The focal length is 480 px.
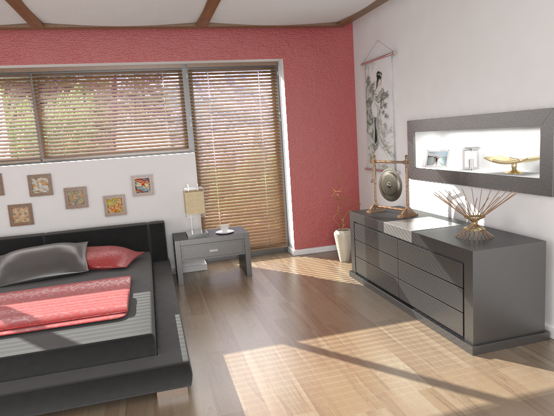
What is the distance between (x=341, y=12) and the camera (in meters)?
4.23

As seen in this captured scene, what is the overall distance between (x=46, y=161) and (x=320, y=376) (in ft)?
11.6

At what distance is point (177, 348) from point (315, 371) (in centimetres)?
78

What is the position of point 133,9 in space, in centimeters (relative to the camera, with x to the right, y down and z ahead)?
(-108, -149, 361)

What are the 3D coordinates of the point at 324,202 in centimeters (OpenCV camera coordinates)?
(53, -6, 531)

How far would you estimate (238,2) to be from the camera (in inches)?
147

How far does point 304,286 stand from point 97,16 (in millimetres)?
2770

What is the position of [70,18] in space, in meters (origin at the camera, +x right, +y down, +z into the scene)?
(-1.65, -1.52, 3.83)

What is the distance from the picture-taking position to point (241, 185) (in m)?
5.23

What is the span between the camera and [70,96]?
467 cm

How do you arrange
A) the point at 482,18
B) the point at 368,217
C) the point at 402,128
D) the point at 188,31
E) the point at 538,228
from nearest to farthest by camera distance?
the point at 538,228 → the point at 482,18 → the point at 368,217 → the point at 402,128 → the point at 188,31

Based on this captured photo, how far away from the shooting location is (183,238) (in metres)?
4.51

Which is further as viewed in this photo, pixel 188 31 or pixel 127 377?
pixel 188 31

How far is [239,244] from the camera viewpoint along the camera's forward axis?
4.56m

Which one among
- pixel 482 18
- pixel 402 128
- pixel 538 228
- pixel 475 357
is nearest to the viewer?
pixel 475 357

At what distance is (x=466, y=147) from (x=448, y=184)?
0.39m

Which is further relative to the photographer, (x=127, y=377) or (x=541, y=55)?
(x=541, y=55)

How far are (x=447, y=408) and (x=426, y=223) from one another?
153 centimetres

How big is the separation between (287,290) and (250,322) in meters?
0.72

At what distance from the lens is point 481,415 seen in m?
2.19

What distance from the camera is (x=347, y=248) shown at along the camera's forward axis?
191 inches

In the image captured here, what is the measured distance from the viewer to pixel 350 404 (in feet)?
7.68

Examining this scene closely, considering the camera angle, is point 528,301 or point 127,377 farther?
point 528,301
